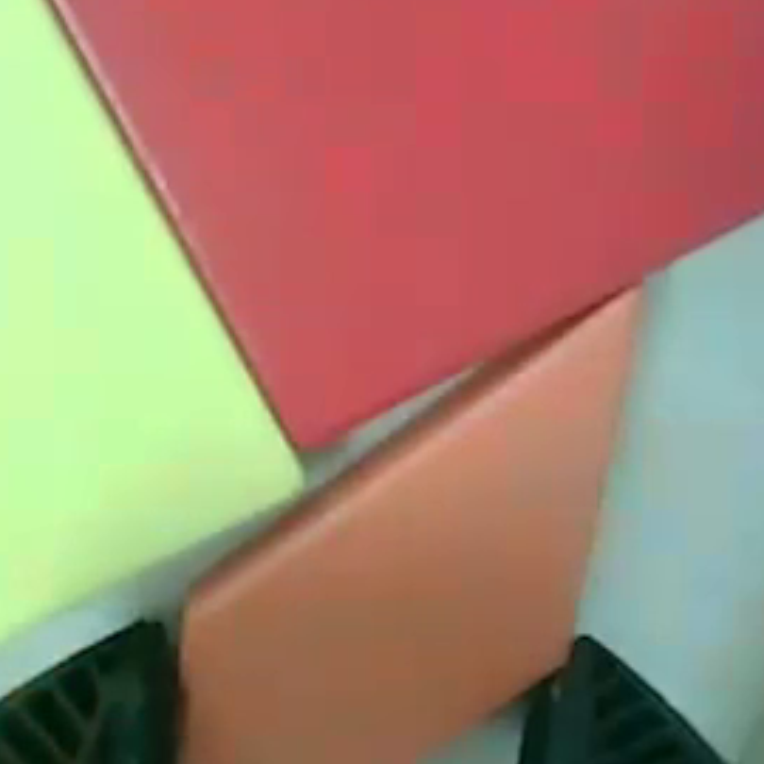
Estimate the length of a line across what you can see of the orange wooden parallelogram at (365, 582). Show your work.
Physical span ≈ 2.6 cm
Opposite edges: (306, 502), (471, 725)
Span in the image = sqrt((471 - 306)^2 + (725 - 502)^2) = 277 px
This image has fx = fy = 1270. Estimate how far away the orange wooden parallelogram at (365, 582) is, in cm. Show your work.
Depth = focal length * physical span / span in the image = 1270 * 2.6 / 277 = 11.9 cm
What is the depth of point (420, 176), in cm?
10.7
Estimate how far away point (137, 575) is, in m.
0.12
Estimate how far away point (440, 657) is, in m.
0.12
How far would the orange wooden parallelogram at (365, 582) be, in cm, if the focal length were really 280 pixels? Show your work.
Depth = focal length * physical span / span in the image = 280 * 2.6 / 277 = 2.6 cm
